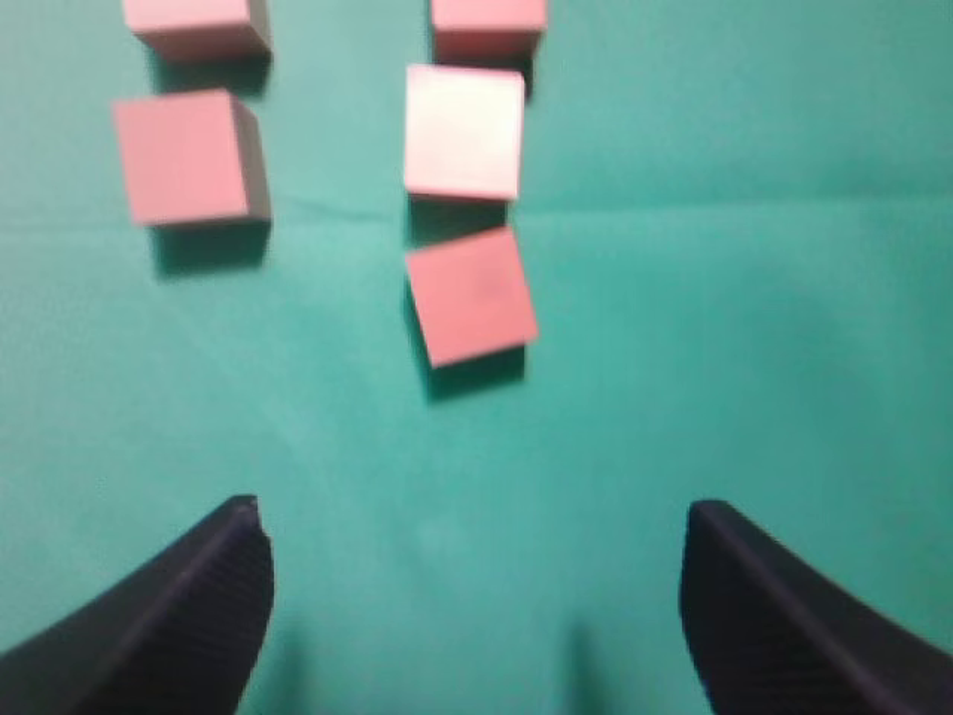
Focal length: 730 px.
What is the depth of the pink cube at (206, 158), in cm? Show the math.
Real size ≈ 3.6 cm
Opposite edges: (124, 169), (261, 151)
Size in the image = √((261 − 124)² + (169 − 151)²) = 138 px
Distance = focal length × real size / size in the image = 730 × 3.6 / 138 = 19.0 cm
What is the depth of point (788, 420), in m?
0.232
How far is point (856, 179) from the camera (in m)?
0.226
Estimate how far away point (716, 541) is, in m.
0.102
